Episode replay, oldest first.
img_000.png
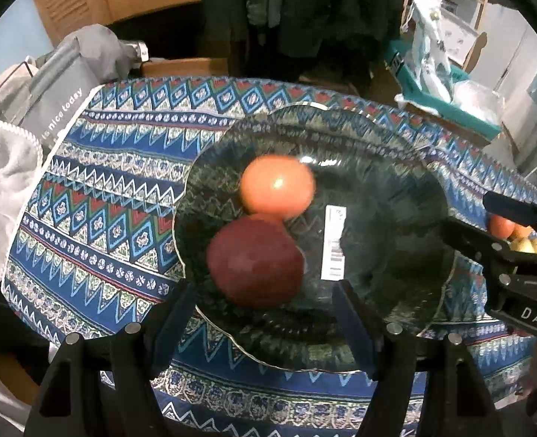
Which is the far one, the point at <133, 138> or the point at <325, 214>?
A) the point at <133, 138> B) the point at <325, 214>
A) the point at <133, 138>
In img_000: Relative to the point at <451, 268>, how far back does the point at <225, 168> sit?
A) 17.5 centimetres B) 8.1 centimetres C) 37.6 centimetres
B) 8.1 centimetres
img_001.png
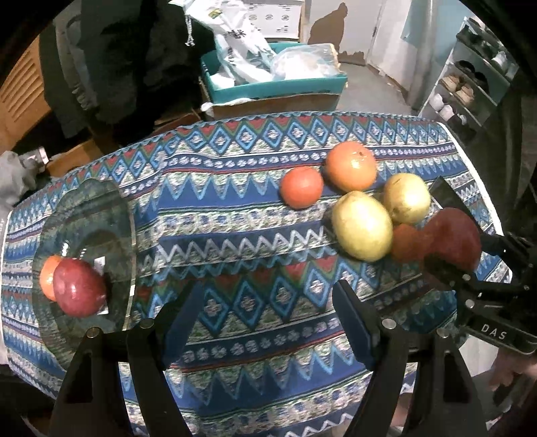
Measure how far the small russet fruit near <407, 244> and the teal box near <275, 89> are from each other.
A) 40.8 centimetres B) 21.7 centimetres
A) 40.8 centimetres
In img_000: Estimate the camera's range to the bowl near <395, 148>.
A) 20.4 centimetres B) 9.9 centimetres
A) 20.4 centimetres
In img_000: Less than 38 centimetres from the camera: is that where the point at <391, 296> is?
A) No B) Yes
B) Yes
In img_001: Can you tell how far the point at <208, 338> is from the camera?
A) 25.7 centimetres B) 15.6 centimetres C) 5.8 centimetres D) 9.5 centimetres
B) 15.6 centimetres
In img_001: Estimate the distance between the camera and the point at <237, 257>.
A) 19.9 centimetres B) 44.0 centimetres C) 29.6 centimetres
A) 19.9 centimetres
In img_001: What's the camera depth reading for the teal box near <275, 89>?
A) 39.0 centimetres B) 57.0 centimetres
A) 39.0 centimetres
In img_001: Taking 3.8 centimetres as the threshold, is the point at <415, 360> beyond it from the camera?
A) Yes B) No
A) Yes
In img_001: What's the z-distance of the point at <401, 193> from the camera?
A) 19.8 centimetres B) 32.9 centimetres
A) 19.8 centimetres
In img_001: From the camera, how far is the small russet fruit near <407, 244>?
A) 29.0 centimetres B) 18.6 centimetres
B) 18.6 centimetres
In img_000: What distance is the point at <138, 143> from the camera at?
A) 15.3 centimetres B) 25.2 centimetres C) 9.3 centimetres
B) 25.2 centimetres
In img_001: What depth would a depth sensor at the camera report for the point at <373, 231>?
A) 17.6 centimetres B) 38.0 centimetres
A) 17.6 centimetres
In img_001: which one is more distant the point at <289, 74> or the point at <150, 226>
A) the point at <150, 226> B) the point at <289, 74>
B) the point at <289, 74>
